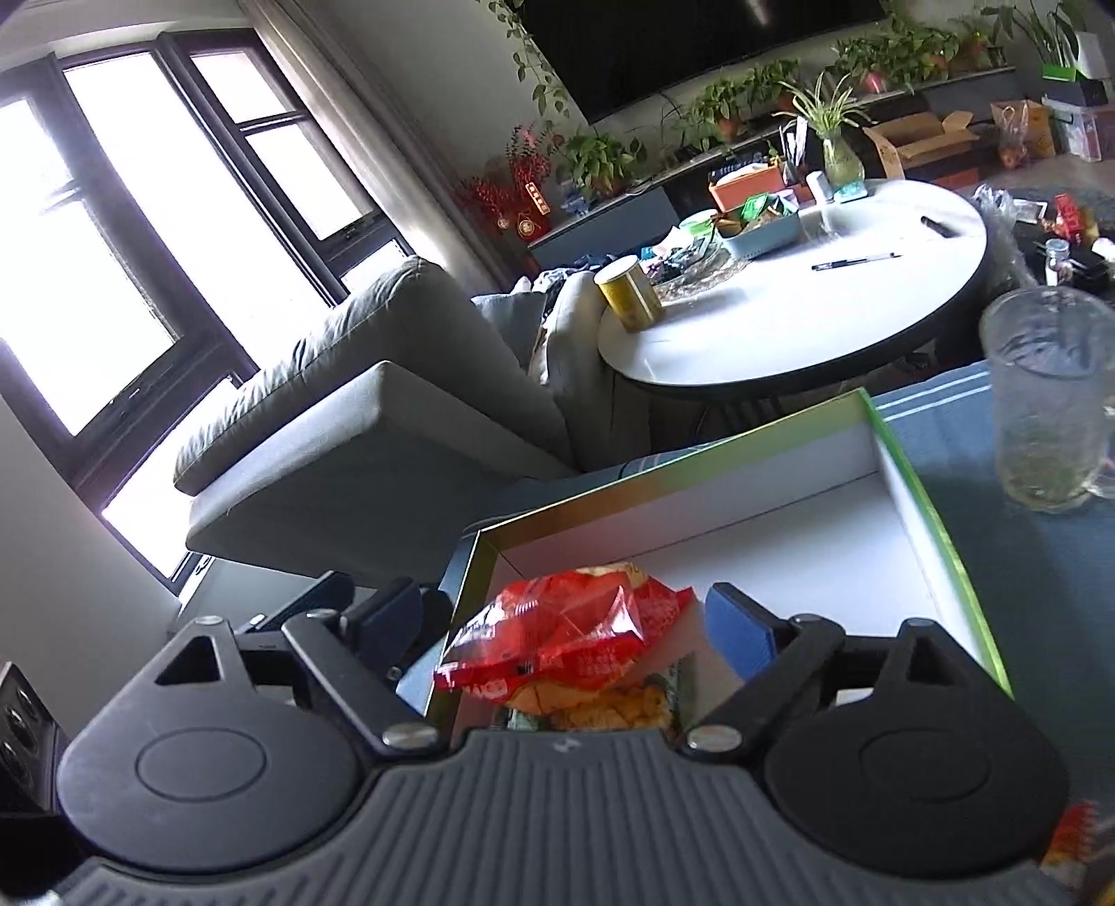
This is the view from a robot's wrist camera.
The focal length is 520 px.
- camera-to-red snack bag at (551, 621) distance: 0.241 m.
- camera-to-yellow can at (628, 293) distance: 0.830 m.
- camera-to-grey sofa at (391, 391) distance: 0.476 m.
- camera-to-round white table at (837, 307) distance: 0.600 m.
